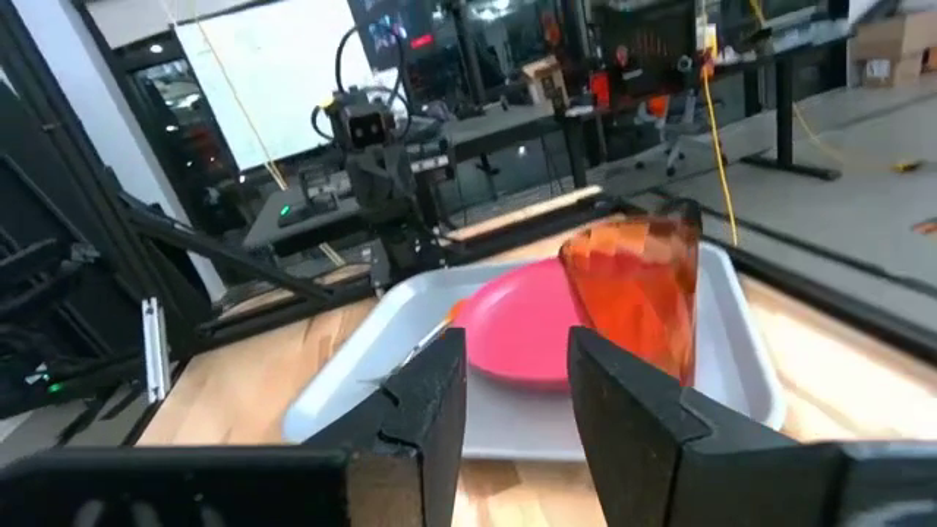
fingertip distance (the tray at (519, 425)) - 13 inches
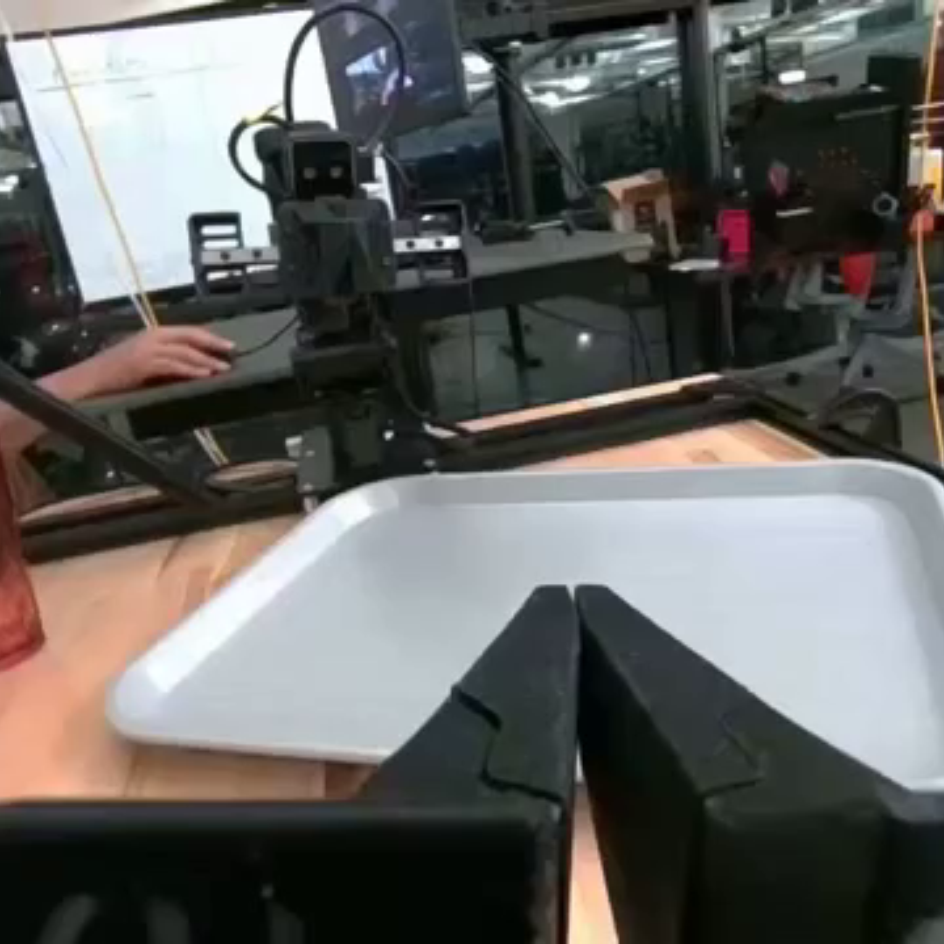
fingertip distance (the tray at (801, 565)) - 18 inches
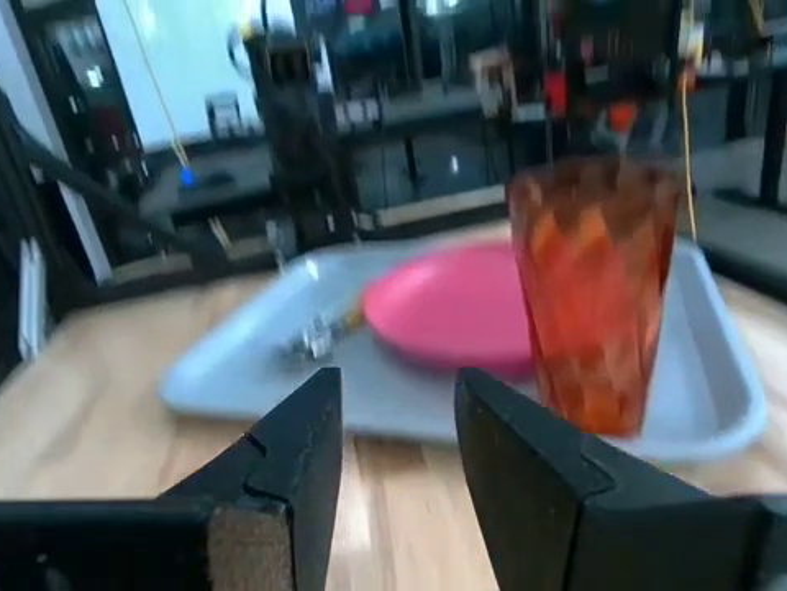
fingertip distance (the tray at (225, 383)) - 16 inches
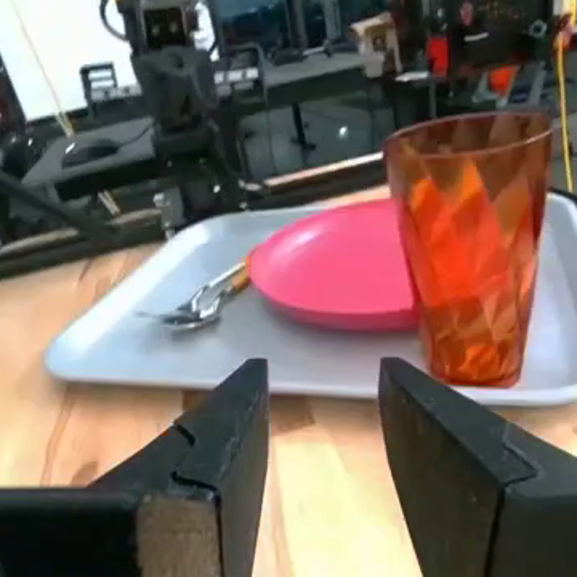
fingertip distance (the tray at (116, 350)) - 16 inches
